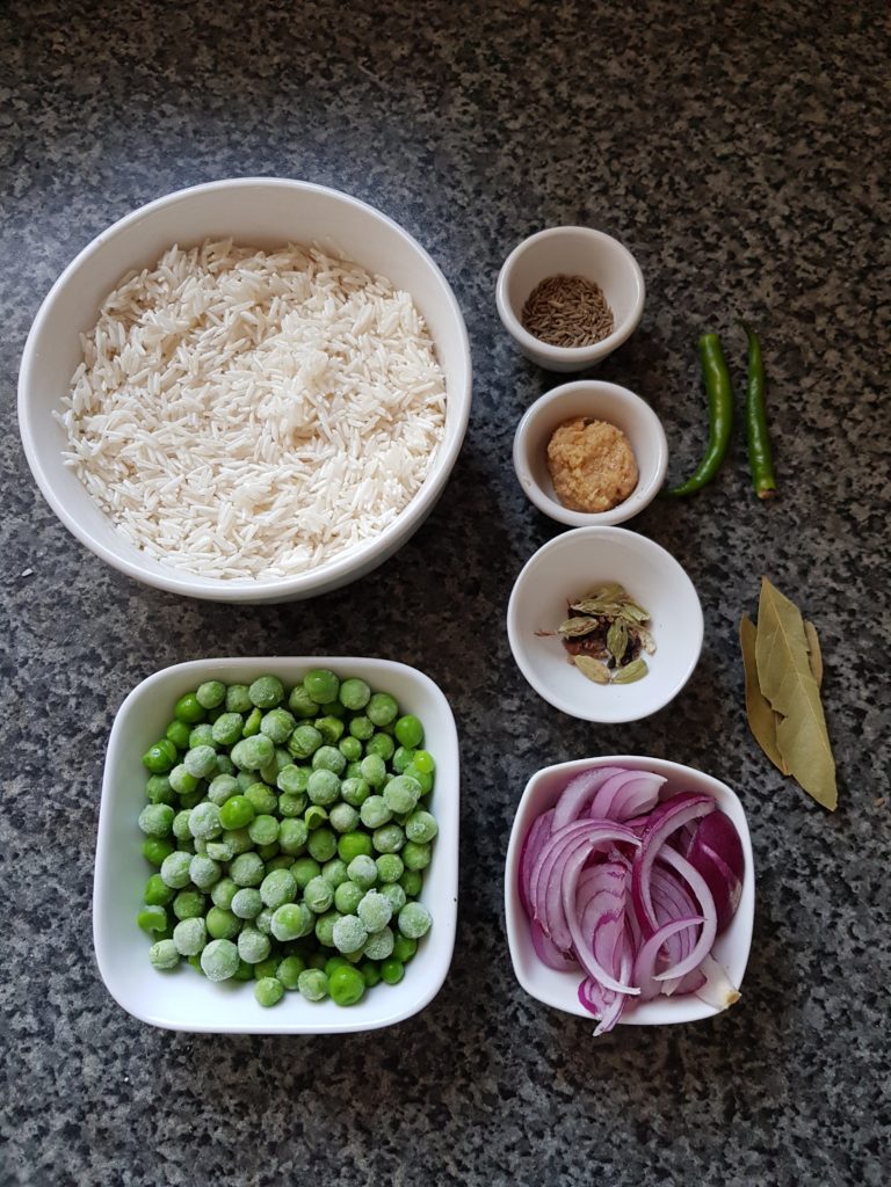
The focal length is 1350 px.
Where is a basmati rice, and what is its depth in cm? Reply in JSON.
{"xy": [253, 407], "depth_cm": 47.0}
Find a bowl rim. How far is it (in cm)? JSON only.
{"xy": [245, 585], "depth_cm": 44.3}
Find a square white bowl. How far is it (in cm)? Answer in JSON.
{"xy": [132, 869], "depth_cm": 44.9}
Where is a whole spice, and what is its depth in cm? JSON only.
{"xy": [788, 693], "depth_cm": 47.9}
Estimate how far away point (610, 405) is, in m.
0.485
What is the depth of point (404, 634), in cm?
49.4
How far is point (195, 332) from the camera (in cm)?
47.7
